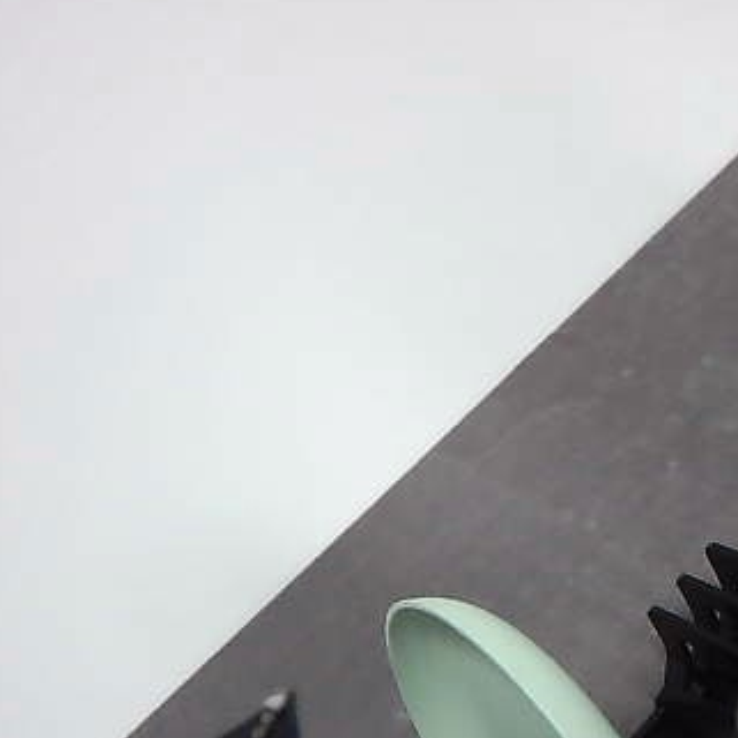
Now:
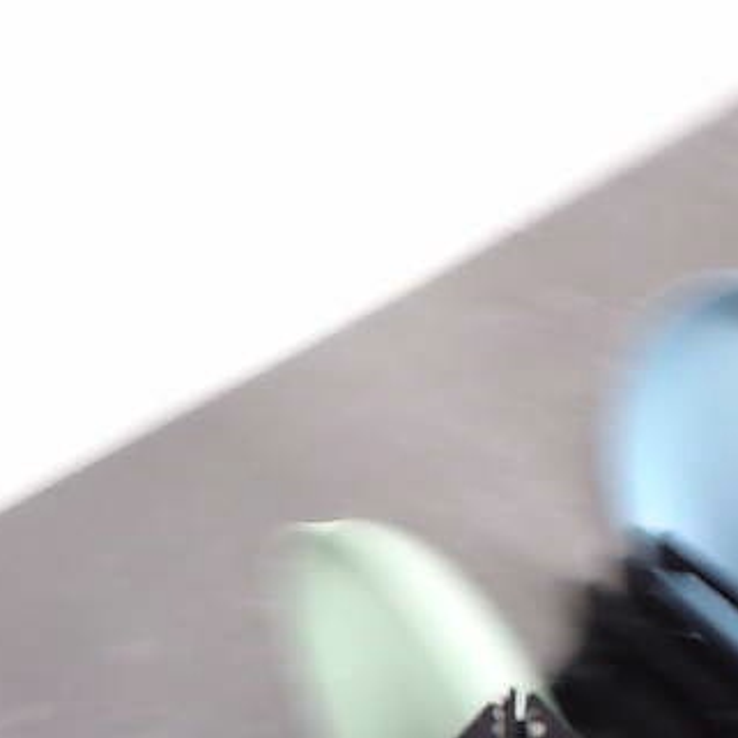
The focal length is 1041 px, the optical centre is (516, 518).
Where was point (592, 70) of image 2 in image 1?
[587, 172]
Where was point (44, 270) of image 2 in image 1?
[162, 475]
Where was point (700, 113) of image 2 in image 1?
[699, 179]
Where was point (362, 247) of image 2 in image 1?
[424, 382]
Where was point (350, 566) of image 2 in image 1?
[431, 636]
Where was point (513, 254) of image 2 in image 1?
[559, 349]
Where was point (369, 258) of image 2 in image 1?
[433, 390]
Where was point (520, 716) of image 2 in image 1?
on the gripper
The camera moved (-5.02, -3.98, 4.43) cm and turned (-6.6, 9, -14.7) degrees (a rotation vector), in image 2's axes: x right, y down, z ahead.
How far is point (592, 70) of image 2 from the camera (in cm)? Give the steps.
Match in image 1: (587, 172)
Lens distortion: small
Without the rotation = (587, 172) rotated by (6.6, -9, 14.7) degrees = (529, 46)
Shift in x = 529 − 592 = -63 px
Pixels from centre = 529 − 516 = 13 px
Depth = (focal length × move right − pixels from centre × move ahead) / shift = (1041 × (-5.02) − 13 × 4.43) / (-63) = (-5225.82 − 57.59) / (-63) = -5283.41 / (-63) = 83.9 cm
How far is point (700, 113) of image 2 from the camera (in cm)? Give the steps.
Match in image 1: (699, 179)
Lens distortion: small
Without the rotation = (699, 179) rotated by (6.6, -9, 14.7) degrees = (636, 90)
Shift in x = 636 − 700 = -64 px
Pixels from centre = 636 − 516 = 120 px
Depth = (focal length × move right − pixels from centre × move ahead) / shift = (1041 × (-5.02) − 120 × 4.43) / (-64) = (-5225.82 − 531.6) / (-64) = -5757.42 / (-64) = 90.0 cm
